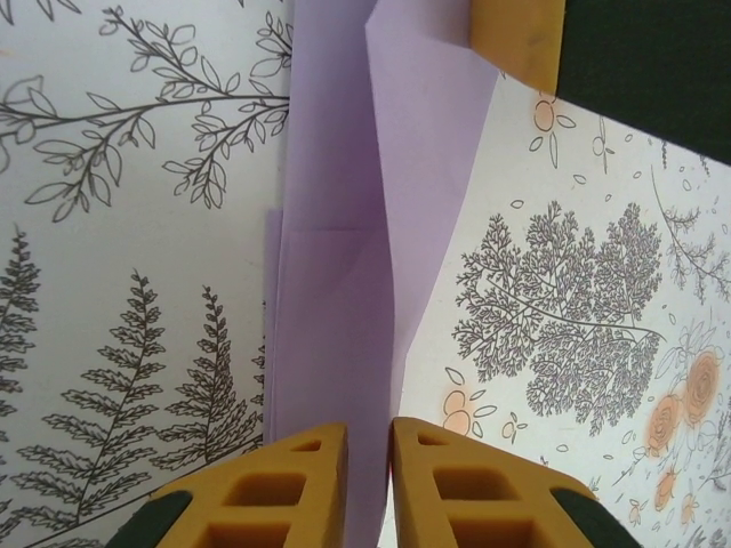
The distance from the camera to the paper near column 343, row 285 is 9.9 cm.
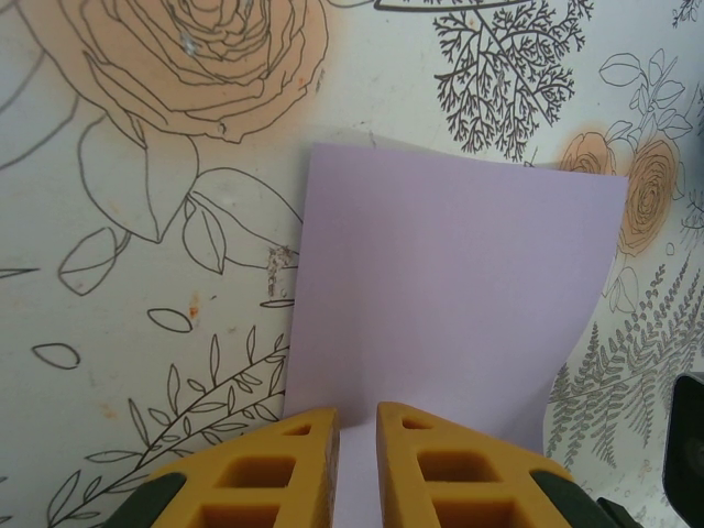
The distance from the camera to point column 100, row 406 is 6.6 cm.
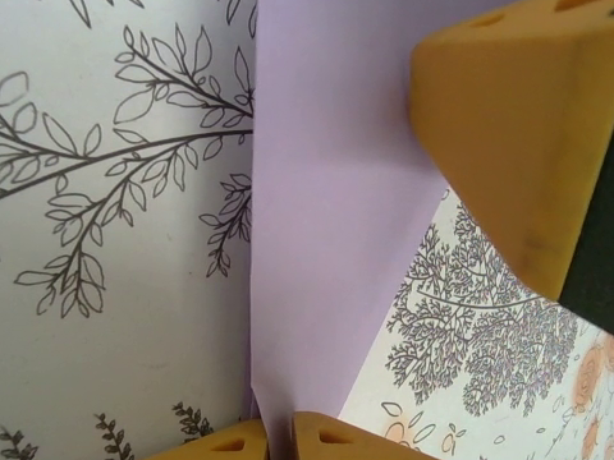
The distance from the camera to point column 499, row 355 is 16.1 cm.
